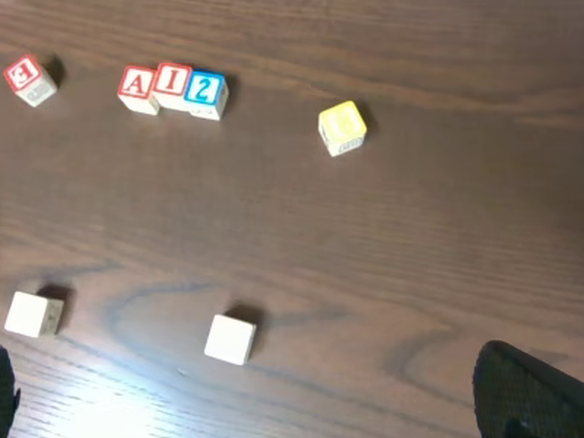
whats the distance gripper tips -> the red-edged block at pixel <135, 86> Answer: 36.3 centimeters in a straight line.
